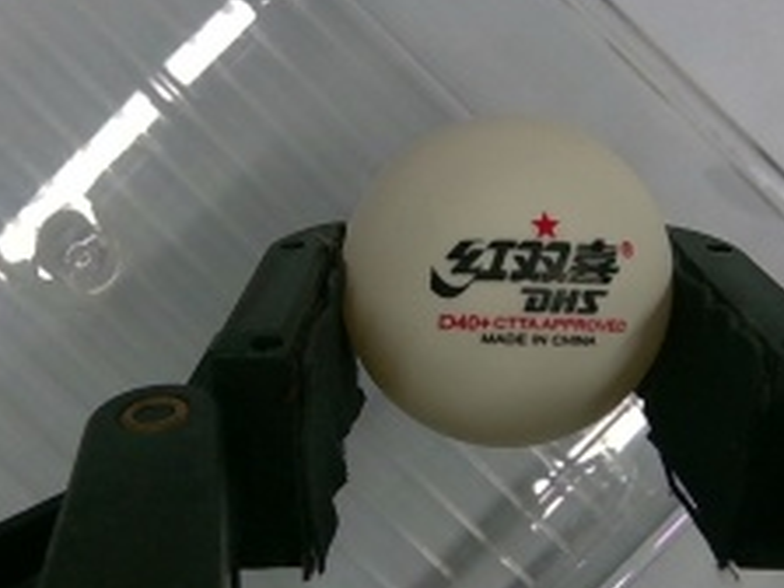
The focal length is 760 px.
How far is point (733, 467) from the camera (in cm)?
7.7
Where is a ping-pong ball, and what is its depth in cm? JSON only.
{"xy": [526, 281], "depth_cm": 8.4}
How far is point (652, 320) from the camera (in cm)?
9.0
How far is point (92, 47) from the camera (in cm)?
15.5
